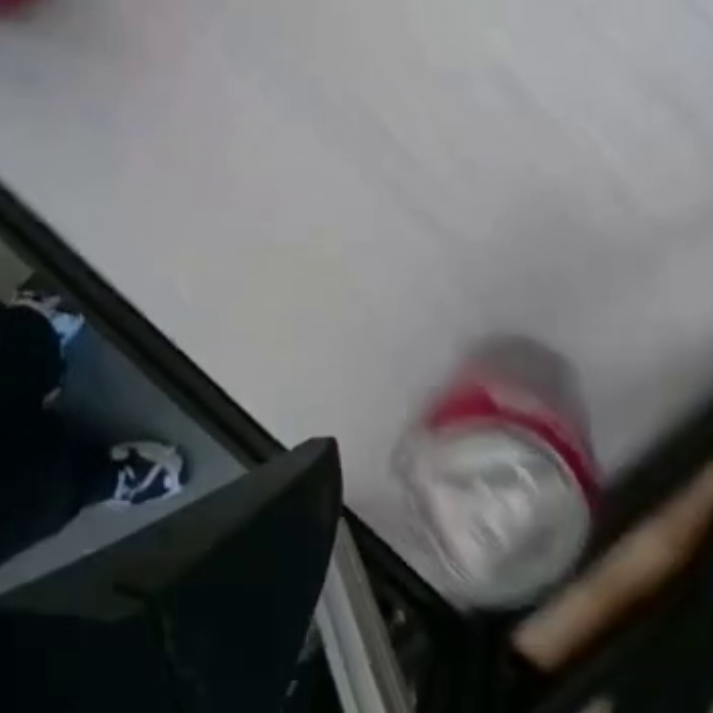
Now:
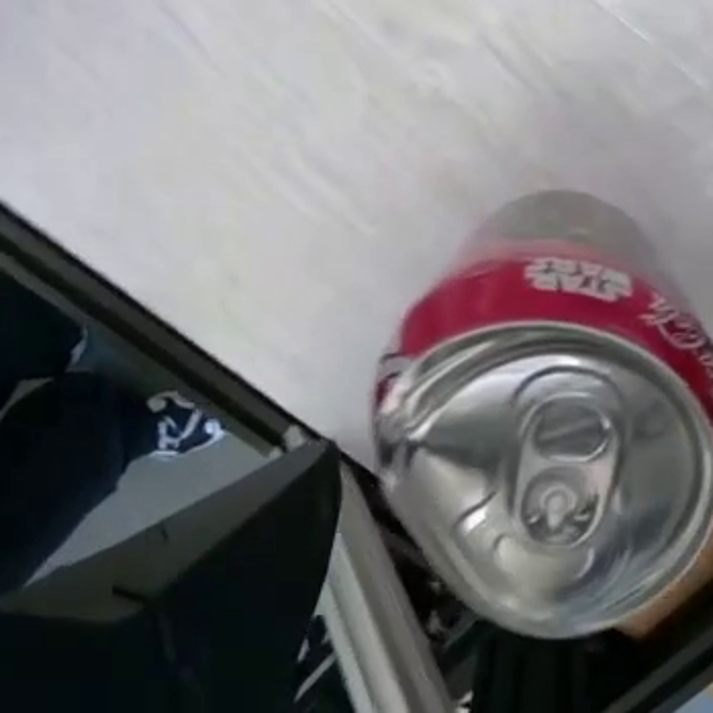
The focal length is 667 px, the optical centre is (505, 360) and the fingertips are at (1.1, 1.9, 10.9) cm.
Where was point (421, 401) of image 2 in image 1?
[432, 455]
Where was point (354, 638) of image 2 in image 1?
[342, 644]
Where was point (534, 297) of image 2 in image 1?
[492, 406]
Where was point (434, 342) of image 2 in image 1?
[443, 422]
